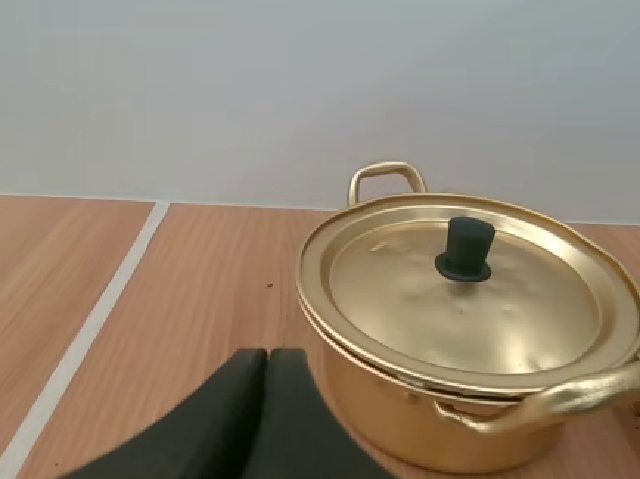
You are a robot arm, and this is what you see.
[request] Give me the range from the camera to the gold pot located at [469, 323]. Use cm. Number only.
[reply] 25.2
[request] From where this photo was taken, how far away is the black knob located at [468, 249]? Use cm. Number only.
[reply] 27.1
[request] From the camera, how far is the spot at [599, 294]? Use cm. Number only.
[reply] 28.2
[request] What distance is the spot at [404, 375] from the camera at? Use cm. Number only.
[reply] 22.6
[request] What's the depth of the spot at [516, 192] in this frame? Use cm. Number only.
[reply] 48.3
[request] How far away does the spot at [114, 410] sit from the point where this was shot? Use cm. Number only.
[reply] 29.9
